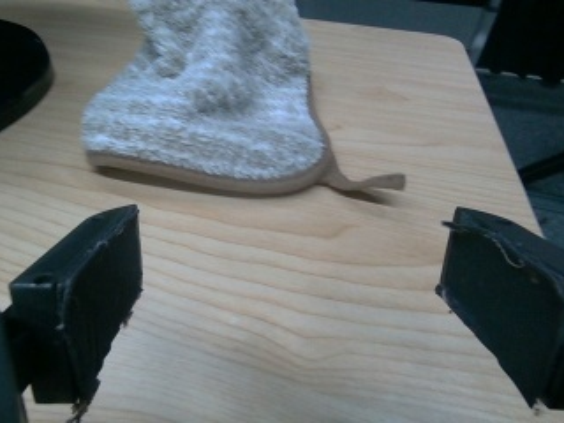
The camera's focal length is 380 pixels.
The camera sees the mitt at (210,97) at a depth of 19.9 cm.
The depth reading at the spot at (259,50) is 25.8 cm.
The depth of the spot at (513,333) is 7.6 cm.
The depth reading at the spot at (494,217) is 9.1 cm.
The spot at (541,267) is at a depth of 7.0 cm.
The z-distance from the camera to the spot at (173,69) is 24.3 cm.
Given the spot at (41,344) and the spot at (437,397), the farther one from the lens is the spot at (437,397).
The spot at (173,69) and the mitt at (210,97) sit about 6.3 cm from each other.
